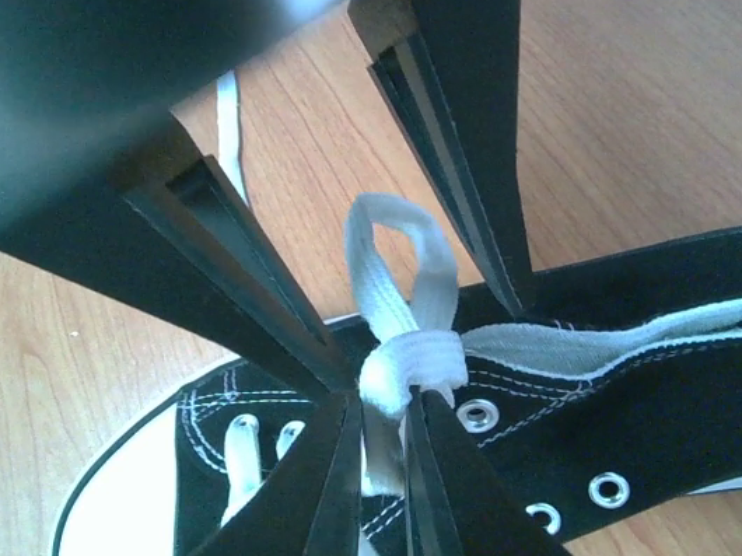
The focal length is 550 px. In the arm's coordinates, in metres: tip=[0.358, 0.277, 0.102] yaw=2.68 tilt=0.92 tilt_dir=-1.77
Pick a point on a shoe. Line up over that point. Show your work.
Shoe: at (657, 378)
Going straight down, the gripper lands at: (381, 419)
Error right in the image ~ 0.051 m
Error up in the image ~ 0.012 m
Image right, in the arm's axes = (cos(yaw), sin(yaw)) = (cos(2.68), sin(2.68)) = (-0.895, 0.445)
Image up, in the arm's axes = (-sin(yaw), cos(yaw)) = (-0.445, -0.895)
Move = error right * image right + error up * image up = 0.051 * (-0.895, 0.445) + 0.012 * (-0.445, -0.895) = (-0.051, 0.012) m
New position = tip + move = (0.358, 0.277) + (-0.051, 0.012) = (0.307, 0.289) m
Distance to move = sqrt((-0.051)**2 + 0.012**2) = 0.052 m
Lined up before moving (within 0.02 m)? 0.052 >= 0.02, so no
